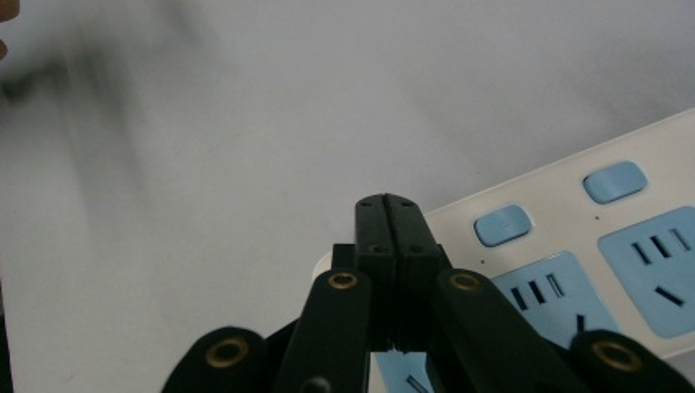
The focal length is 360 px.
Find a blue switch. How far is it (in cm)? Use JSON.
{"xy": [618, 180], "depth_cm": 12.4}
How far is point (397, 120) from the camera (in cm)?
18.7
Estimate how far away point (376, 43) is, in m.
0.209
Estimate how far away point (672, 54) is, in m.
0.165
